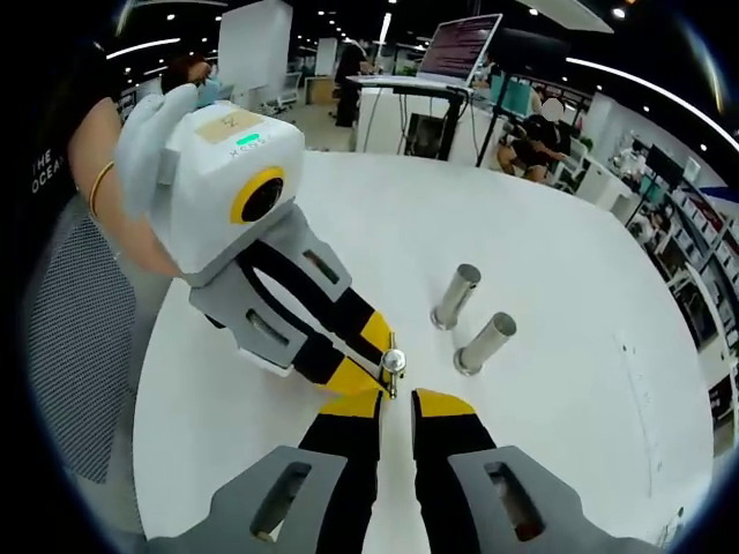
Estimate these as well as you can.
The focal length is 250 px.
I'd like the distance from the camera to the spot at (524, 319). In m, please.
Somewhere near 0.231m.
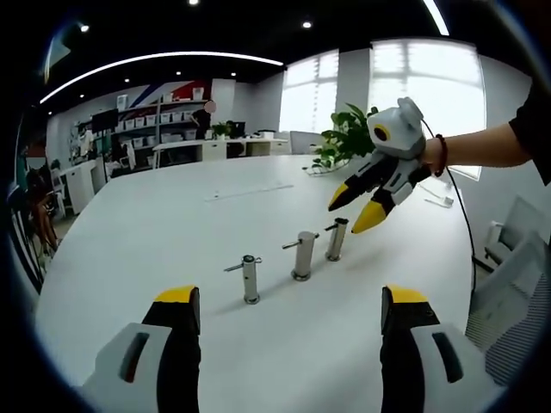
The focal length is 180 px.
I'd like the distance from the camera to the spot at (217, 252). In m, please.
Somewhere near 0.263m.
